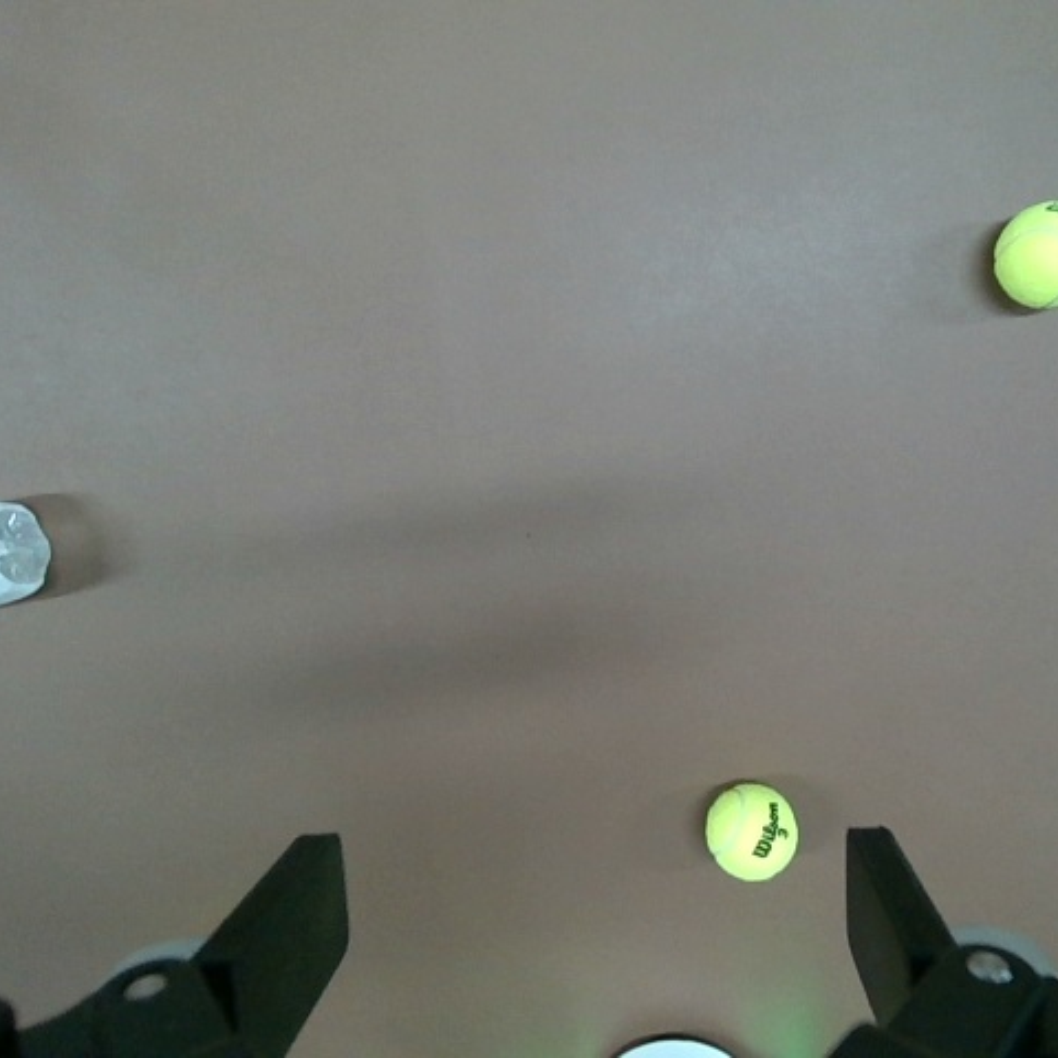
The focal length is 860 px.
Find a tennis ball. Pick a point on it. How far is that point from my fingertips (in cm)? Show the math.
Where the fingertips would meet: pixel (597, 843), depth ≈ 16.4 cm
Tennis ball: pixel (1052, 247), depth ≈ 53.1 cm
Forward = object depth - fingertip depth = 53.1 - 16.4 = 36.7 cm
Right of the fingertips ≈ 26.1 cm
Down from the fingertips ≈ -23.8 cm
Distance = √(forward² + right² + down²) = √(36.7² + 26.1² + (-23.8)²) = 50.9 cm
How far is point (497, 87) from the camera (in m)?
0.564
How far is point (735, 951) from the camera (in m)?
0.698
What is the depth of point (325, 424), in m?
0.610
